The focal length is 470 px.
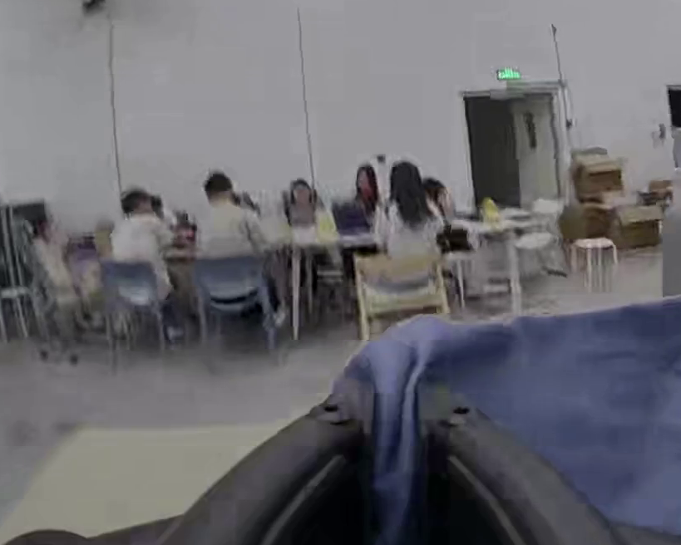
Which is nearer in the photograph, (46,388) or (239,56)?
(46,388)

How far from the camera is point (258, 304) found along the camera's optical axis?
3.351 metres

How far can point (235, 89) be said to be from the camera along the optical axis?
569.7cm

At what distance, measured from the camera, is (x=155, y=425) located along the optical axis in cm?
249.5

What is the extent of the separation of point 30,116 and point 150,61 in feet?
6.533

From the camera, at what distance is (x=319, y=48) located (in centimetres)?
564.8

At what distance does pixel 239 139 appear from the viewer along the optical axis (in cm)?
583.5

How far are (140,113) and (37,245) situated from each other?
292.7cm

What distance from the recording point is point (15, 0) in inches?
203.54

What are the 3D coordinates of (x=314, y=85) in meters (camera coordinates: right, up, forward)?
(-0.367, 2.388, 5.746)

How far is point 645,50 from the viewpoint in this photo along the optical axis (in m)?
5.911

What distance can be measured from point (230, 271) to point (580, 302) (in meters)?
2.731

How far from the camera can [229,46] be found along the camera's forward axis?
5570 mm

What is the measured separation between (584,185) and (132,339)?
225.20 inches

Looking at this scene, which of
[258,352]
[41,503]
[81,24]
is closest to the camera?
[41,503]

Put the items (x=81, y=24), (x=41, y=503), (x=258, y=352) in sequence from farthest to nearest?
1. (x=81, y=24)
2. (x=258, y=352)
3. (x=41, y=503)

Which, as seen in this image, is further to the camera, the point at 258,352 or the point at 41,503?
the point at 258,352

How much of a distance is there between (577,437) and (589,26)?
7688 mm

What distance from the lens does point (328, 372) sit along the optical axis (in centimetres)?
303.7

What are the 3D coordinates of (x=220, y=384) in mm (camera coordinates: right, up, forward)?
(-780, -742, 3019)

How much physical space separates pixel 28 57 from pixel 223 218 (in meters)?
5.028

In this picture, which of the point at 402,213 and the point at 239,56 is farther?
the point at 239,56

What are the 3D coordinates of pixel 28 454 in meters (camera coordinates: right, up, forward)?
(-1.684, -1.047, 2.142)
